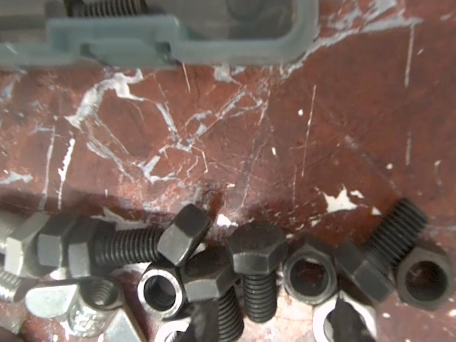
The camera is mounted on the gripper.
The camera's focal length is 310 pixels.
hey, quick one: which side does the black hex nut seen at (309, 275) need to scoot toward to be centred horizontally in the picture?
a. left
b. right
a
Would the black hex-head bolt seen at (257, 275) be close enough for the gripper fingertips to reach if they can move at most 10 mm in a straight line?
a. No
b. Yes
a
